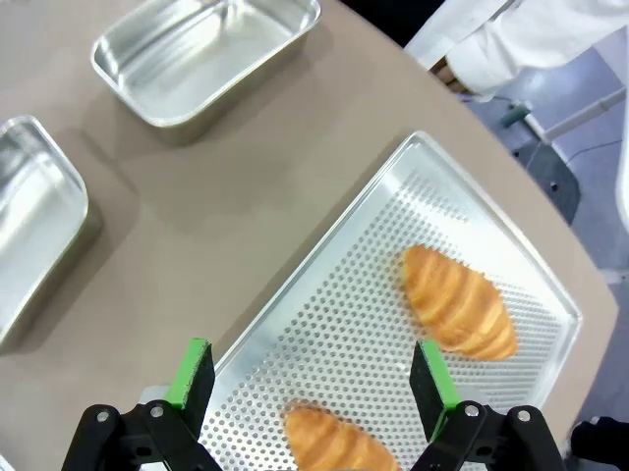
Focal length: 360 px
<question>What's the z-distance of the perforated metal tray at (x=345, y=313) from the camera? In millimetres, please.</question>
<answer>The camera is 291 mm from the perforated metal tray at (x=345, y=313).</answer>
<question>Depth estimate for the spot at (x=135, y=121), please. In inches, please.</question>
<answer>I'd estimate 10.9 in.</answer>
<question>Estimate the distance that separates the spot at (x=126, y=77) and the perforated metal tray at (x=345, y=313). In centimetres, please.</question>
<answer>Estimated: 29.2 cm.</answer>
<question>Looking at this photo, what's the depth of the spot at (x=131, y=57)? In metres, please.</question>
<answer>I'd say 0.269 m.</answer>
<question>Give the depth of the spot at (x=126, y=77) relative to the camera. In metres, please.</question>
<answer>About 0.275 m from the camera.</answer>
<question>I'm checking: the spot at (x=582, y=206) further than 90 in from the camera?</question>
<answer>no</answer>
